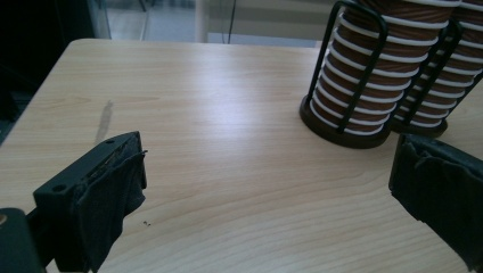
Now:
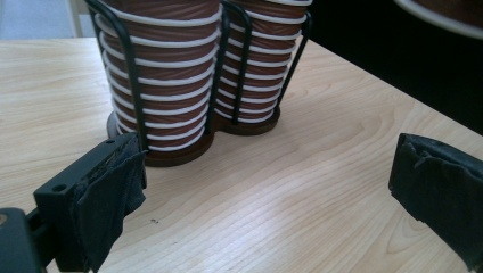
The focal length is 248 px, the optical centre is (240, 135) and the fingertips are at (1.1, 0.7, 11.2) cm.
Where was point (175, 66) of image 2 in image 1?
[404, 61]
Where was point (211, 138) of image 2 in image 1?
[388, 133]
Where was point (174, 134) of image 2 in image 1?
[369, 121]
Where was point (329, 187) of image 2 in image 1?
out of view
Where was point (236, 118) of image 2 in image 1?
[409, 120]
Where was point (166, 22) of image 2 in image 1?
[417, 24]
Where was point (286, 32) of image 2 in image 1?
out of view
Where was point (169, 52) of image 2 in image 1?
[404, 49]
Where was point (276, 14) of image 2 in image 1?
out of view
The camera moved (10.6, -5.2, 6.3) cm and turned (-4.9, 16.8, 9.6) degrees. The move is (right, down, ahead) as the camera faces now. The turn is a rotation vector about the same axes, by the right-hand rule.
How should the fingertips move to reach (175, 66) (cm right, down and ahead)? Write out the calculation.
In image 1: (404, 61)
Lens distortion: small
With the camera's turn undone = (404, 61) rotated by (4.9, -16.8, -9.6) degrees = (304, 30)
Parallax in x = 304 - 175 = 129 px
Pixels from centre = 304 - 240 = 64 px
Depth = (focal length · move right - pixels from centre · move ahead) / parallax = (248 · 10.6 - 64 · 6.3) / 129 = (2628.8 - 403.2) / 129 = 2225.6 / 129 = 17.3 cm
Right of the camera = (x - centre x) · depth / focal length = (175 - 240) · 17.3 / 248 = -4.5 cm
Down from the camera = (y - centre y) · depth / focal length = (66 - 135) · 17.3 / 248 = -4.8 cm
Offset = (right, down, depth) - fingertips = (-4.5, -4.8, 17.3) - (1.1, 0.7, 11.2) = (-5.6, -5.5, 6.1) cm
Would the fingertips close on that exact spot? no
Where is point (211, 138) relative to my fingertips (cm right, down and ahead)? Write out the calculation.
In image 1: (388, 133)
Lens distortion: small
With the camera's turn undone = (388, 133) rotated by (4.9, -16.8, -9.6) degrees = (299, 97)
Parallax in x = 299 - 211 = 88 px
Pixels from centre = 299 - 240 = 59 px
Depth = (focal length · move right - pixels from centre · move ahead) / parallax = (248 · 10.6 - 59 · 6.3) / 88 = (2628.8 - 371.7) / 88 = 2257.1 / 88 = 25.6 cm
Right of the camera = (x - centre x) · depth / focal length = (211 - 240) · 25.6 / 248 = -3.0 cm
Down from the camera = (y - centre y) · depth / focal length = (138 - 135) · 25.6 / 248 = 0.3 cm
Offset = (right, down, depth) - fingertips = (-3.0, 0.3, 25.6) - (1.1, 0.7, 11.2) = (-4.1, -0.4, 14.4) cm
Would the fingertips close on that exact spot? no
